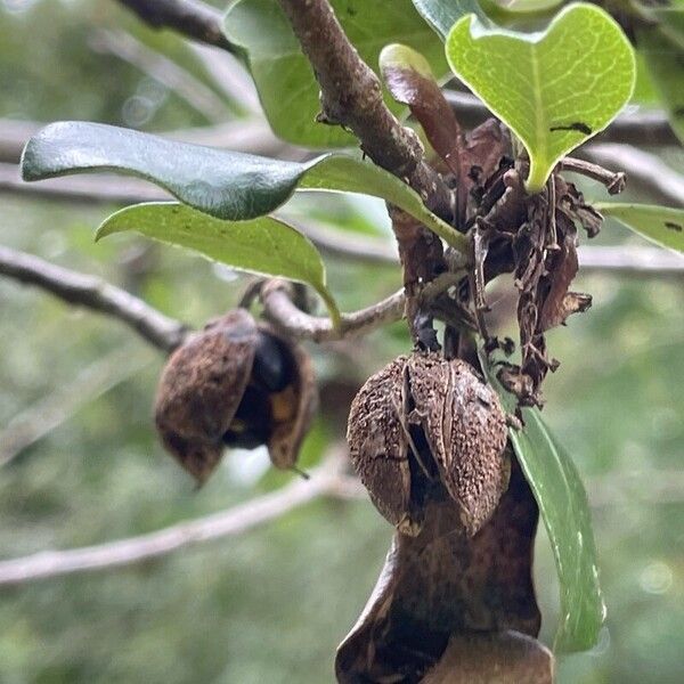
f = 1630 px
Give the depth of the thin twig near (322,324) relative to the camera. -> That's 16.5 cm.
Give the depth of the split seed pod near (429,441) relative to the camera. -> That's 12.3 cm.
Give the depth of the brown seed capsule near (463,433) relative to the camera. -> That's 12.2 cm.
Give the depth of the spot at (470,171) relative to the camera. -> That's 13.3 cm.
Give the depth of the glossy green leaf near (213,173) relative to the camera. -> That's 11.9 cm.
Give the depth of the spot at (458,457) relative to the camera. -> That's 12.2 cm.
